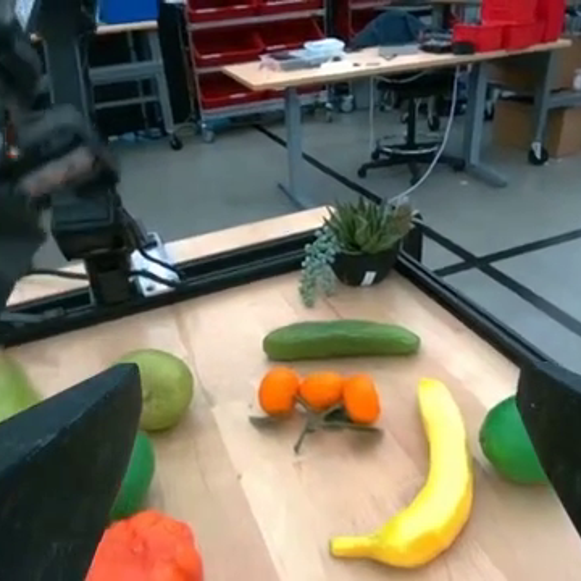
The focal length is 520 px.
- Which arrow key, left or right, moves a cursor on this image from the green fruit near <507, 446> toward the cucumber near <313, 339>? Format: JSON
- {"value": "left"}
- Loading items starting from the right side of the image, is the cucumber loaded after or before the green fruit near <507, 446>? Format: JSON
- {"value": "after"}
